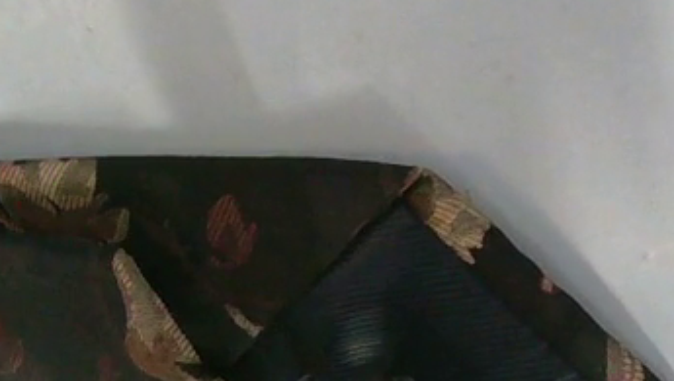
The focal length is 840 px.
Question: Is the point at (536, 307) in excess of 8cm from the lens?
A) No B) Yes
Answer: B)

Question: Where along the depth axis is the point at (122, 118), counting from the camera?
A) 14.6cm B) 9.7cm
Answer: A)

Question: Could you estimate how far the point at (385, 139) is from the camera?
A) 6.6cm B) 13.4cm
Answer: B)

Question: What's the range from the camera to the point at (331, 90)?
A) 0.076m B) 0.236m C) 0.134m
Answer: C)

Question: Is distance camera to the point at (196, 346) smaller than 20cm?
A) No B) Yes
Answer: B)

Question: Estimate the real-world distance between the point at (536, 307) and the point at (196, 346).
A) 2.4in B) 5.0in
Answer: A)

